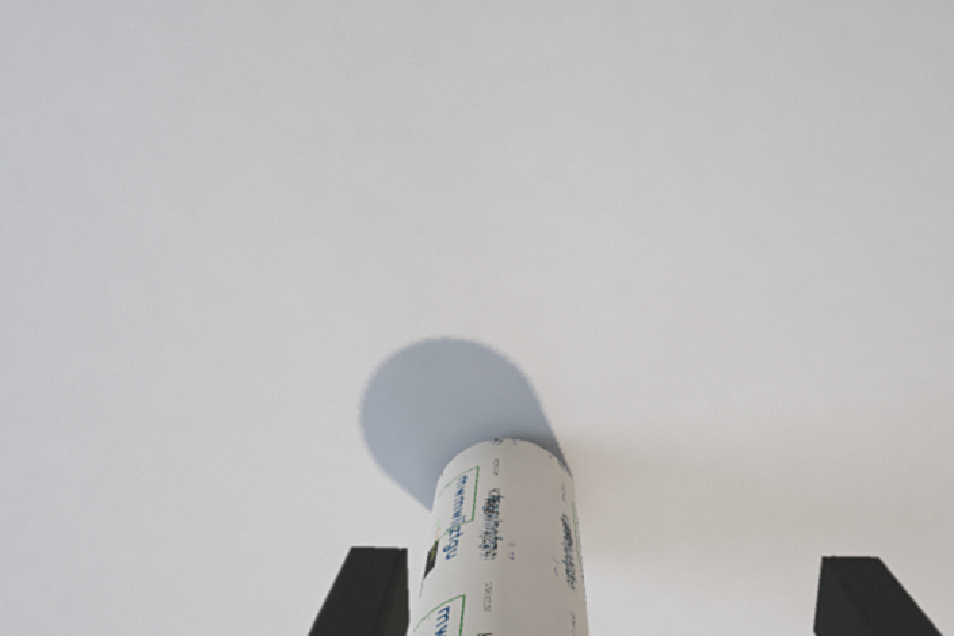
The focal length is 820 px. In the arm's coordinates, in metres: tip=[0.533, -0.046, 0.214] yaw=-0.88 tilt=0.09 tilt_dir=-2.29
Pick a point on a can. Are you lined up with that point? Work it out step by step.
Can: at (502, 555)
Going straight down, the gripper lands at: (557, 225)
Error right in the picture ≈ -0.017 m
Error up in the picture ≈ -0.078 m
Picture right, in the arm's axes = (cos(yaw), sin(yaw)) = (cos(-0.88), sin(-0.88)) = (0.637, -0.771)
Picture up, in the arm's axes = (-sin(yaw), cos(yaw)) = (0.771, 0.637)
Move = error right × picture right + error up × picture up = -0.017 × (0.637, -0.771) + (-0.078) × (0.771, 0.637) = (-0.071, -0.037) m
Target = tip + move = (0.533, -0.046) + (-0.071, -0.037) = (0.462, -0.083) m
Distance to move = √((-0.071)² + (-0.037)²) = 0.080 m
Lined up (within 0.02 m)? 0.080 ≥ 0.02, so no
